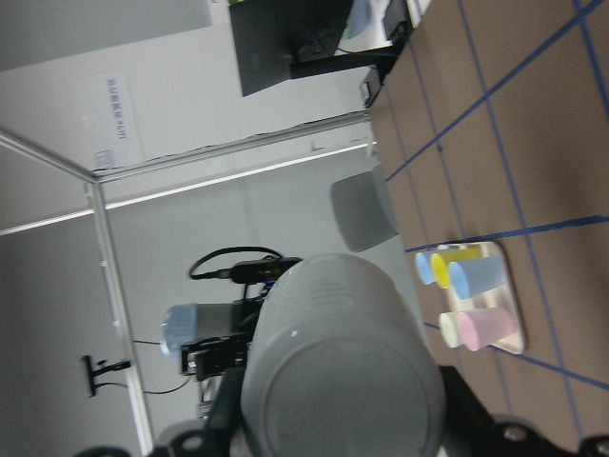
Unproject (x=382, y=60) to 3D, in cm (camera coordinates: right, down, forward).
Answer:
(20.6, -45.8, 120.5)

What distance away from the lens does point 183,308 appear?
58.2 cm

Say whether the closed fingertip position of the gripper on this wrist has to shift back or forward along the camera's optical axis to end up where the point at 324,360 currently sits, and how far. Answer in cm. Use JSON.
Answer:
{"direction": "back", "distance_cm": 3.7}

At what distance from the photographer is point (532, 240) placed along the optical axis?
727 millimetres

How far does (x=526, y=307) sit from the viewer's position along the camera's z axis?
795 mm

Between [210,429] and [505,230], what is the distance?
78.9 cm

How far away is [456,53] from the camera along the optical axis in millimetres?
818

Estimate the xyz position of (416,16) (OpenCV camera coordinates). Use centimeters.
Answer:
(27.7, -53.4, 111.4)

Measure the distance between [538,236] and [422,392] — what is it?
674 millimetres

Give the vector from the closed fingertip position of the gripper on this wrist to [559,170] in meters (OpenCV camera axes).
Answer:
(0.344, -0.138, 0.459)

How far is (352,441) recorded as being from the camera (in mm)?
126

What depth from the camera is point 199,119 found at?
272.6cm

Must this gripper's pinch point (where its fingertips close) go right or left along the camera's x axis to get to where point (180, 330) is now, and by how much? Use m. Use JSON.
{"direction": "left", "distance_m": 0.172}

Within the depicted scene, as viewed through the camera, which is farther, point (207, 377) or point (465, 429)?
point (207, 377)

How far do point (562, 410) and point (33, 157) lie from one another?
1229mm

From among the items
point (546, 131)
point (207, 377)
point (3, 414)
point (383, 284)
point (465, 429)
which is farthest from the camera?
point (3, 414)

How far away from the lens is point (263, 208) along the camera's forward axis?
8.931 ft

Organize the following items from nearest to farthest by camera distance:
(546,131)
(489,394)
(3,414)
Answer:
(546,131)
(489,394)
(3,414)

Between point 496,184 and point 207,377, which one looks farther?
point 496,184

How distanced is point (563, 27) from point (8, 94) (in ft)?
10.115

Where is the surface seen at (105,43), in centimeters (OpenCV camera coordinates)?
(-125.2, -115.2, 274.4)

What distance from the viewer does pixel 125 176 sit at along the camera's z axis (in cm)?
143.6

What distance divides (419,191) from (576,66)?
2.133 feet

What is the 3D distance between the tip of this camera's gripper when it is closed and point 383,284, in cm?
4.1

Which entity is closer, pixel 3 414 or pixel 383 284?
pixel 383 284

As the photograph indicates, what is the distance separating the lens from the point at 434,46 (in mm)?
896

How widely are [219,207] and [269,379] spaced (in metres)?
2.646
